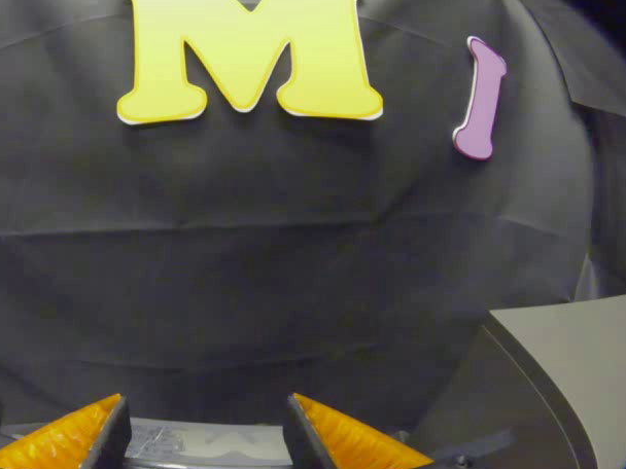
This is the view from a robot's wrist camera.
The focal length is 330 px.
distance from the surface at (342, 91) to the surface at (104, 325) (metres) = 0.588
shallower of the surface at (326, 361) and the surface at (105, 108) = surface at (105, 108)
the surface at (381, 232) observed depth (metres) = 0.562
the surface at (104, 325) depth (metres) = 0.478
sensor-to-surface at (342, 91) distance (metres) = 0.427
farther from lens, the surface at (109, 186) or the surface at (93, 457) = surface at (109, 186)
